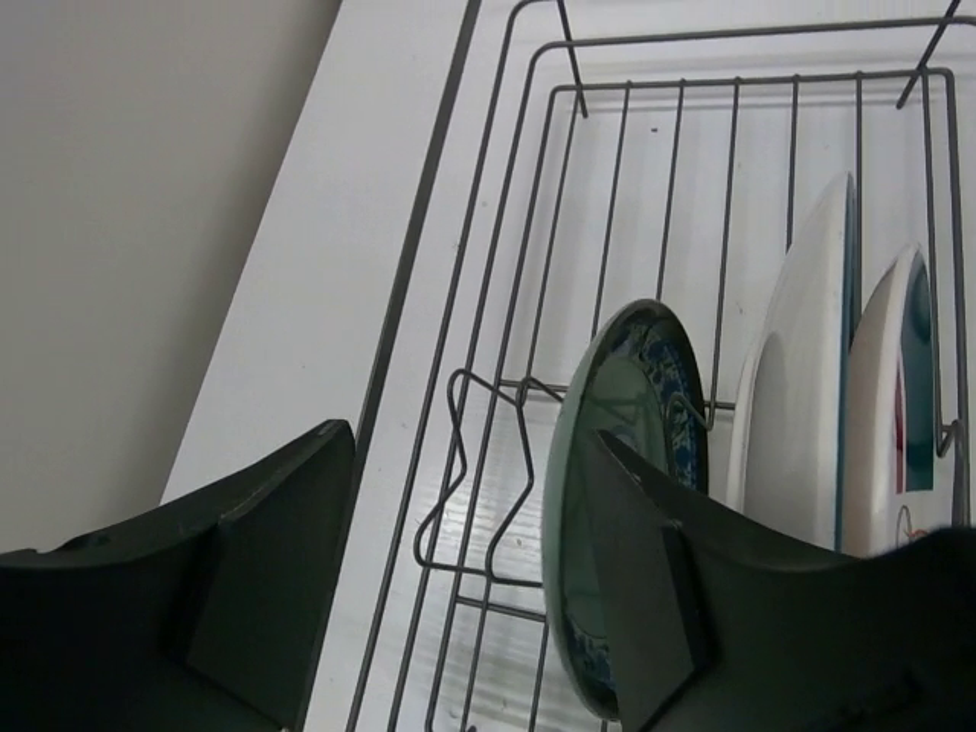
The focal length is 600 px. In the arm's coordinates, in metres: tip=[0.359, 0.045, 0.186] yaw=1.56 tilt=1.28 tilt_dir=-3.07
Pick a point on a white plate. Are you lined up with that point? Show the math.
White plate: pixel (787, 427)
Where the gripper would land if lowered straight down: (558, 529)
Error right in the picture ≈ 0.073 m
Error up in the picture ≈ -0.004 m
Picture right, in the arm's axes = (cos(yaw), sin(yaw)) = (cos(1.56), sin(1.56)) = (0.011, 1.000)
Picture up, in the arm's axes = (-sin(yaw), cos(yaw)) = (-1.000, 0.011)
Move = error right * picture right + error up * picture up = 0.073 * (0.011, 1.000) + (-0.004) * (-1.000, 0.011) = (0.005, 0.073) m
New position = tip + move = (0.359, 0.045) + (0.005, 0.073) = (0.364, 0.118) m
Length of the move = sqrt(0.005^2 + 0.073^2) = 0.073 m
Lined up (within 0.02 m)? 0.073 >= 0.02, so no
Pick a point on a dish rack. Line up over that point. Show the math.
Dish rack: pixel (809, 102)
Where the gripper would land if lowered straight down: (558, 529)
Error right in the picture ≈ 0.155 m
Error up in the picture ≈ 0.234 m
Picture right, in the arm's axes = (cos(yaw), sin(yaw)) = (cos(1.56), sin(1.56)) = (0.011, 1.000)
Picture up, in the arm's axes = (-sin(yaw), cos(yaw)) = (-1.000, 0.011)
Move = error right * picture right + error up * picture up = 0.155 * (0.011, 1.000) + 0.234 * (-1.000, 0.011) = (-0.232, 0.158) m
New position = tip + move = (0.359, 0.045) + (-0.232, 0.158) = (0.127, 0.203) m
Length of the move = sqrt((-0.232)^2 + 0.158^2) = 0.281 m
Already lined up (within 0.02 m)? 0.281 >= 0.02, so no
